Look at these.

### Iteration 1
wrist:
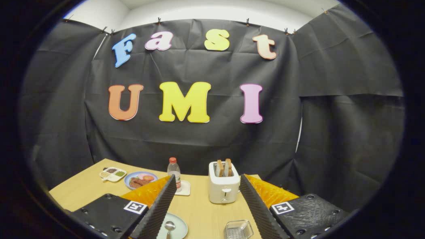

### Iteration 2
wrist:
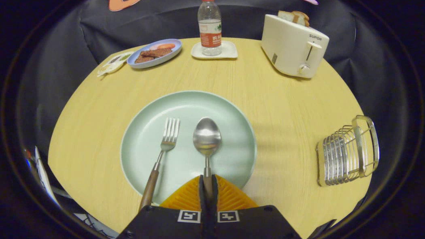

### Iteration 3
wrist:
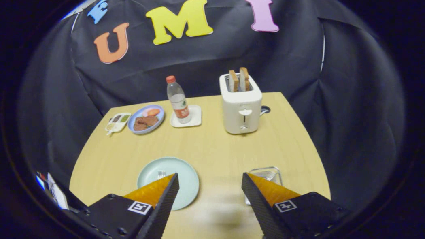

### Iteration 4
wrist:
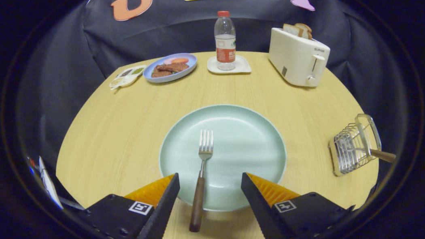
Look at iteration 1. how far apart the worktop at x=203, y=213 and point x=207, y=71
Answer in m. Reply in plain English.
The actual distance between the worktop at x=203, y=213 and point x=207, y=71 is close to 0.962 m.

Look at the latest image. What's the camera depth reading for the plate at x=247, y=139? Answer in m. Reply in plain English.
The distance from the camera to the plate at x=247, y=139 is 0.219 m.

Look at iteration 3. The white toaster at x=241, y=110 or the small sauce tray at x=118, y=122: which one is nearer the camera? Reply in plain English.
Between the white toaster at x=241, y=110 and the small sauce tray at x=118, y=122, the one that comes first in depth is the white toaster.

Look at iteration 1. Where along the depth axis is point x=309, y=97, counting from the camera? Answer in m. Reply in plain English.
The camera is separated from point x=309, y=97 by 0.750 m.

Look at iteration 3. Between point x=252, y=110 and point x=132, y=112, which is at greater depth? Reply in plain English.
Of point x=252, y=110 and point x=132, y=112, the one farther from the camera is point x=132, y=112.

